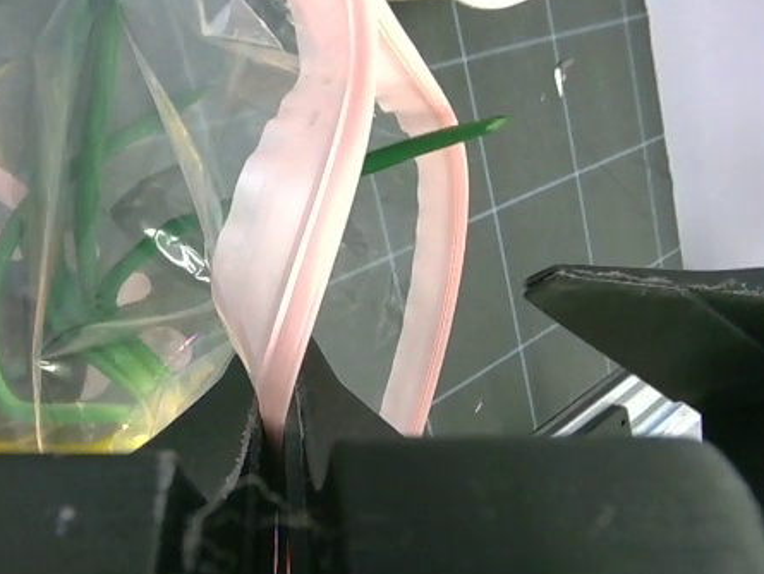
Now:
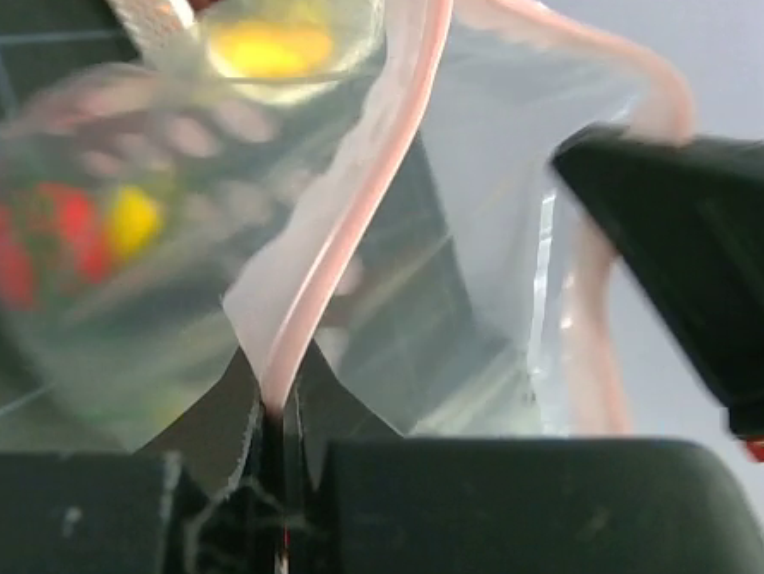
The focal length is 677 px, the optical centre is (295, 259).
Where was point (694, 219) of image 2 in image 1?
moved
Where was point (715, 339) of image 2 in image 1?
moved
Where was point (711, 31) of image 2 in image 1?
out of view
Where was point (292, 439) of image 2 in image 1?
on the gripper
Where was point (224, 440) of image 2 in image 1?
on the gripper
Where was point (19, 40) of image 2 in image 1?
out of view
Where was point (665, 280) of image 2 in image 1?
moved
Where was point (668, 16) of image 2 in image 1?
out of view
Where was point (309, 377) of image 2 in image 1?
on the gripper
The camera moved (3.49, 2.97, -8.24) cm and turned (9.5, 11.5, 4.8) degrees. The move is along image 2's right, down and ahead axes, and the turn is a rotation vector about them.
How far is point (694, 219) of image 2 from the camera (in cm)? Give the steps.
In image 1: it moved, so can't triangulate
Estimated depth ≈ 16.7 cm
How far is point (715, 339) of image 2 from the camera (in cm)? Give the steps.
In image 1: it moved, so can't triangulate
Estimated depth ≈ 17.7 cm
